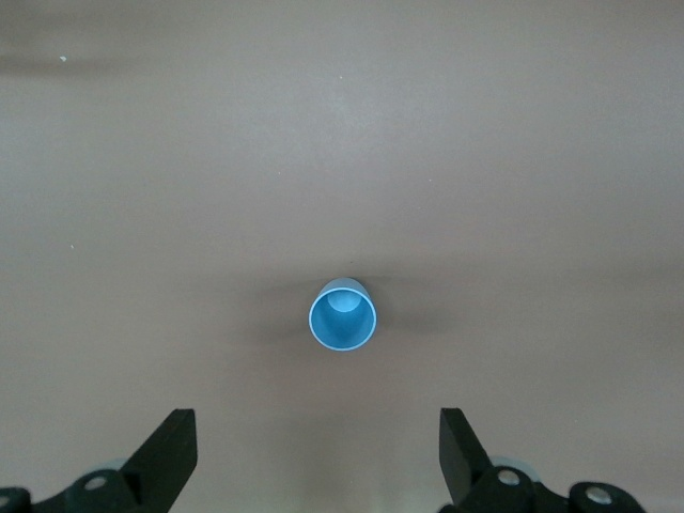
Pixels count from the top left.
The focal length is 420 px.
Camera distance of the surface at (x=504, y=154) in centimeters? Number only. 53.9
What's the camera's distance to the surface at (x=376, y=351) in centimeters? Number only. 60.5
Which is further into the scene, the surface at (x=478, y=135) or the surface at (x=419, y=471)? surface at (x=419, y=471)
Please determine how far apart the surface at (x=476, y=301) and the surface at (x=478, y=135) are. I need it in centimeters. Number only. 22.7
